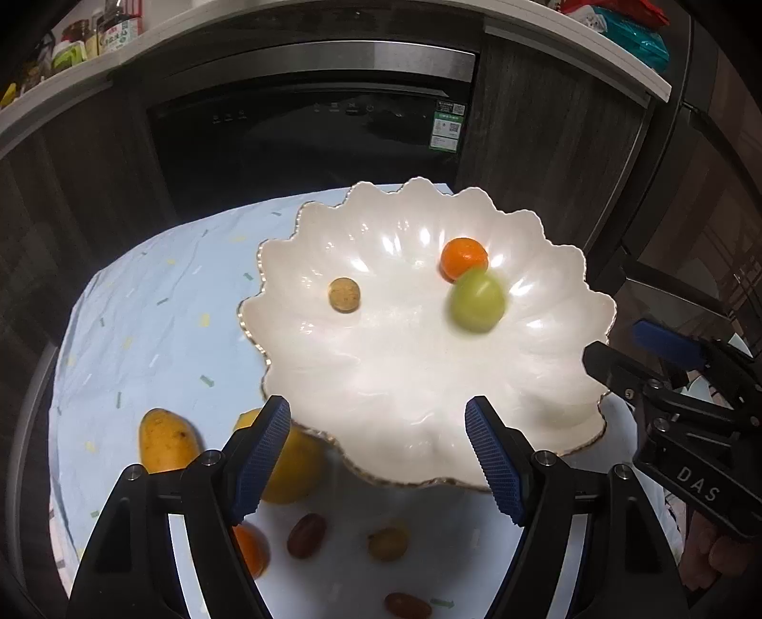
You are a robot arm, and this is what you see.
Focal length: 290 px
Seen from in front of a backlit sign showing this photo, does the orange fruit near <250, 548> appear to the left or right of the tangerine near <463, 257>?
Left
Which of the small tan round fruit near <344, 294> or the mango could be slid right, as the camera sees it, without getting any closer to the other?
The small tan round fruit
Placing a thin print of this photo face up on a lightbox and looking down, which side would the mango appear on: right or left?
Left
Setting something down next to the tangerine near <463, 257> but not between the tangerine near <463, 257> and the orange fruit near <250, 548>, which side of the tangerine near <463, 257> should it go, right or left?
Right
Does reaching the tangerine near <463, 257> with the camera take a longer move than reaching the mango?
Yes
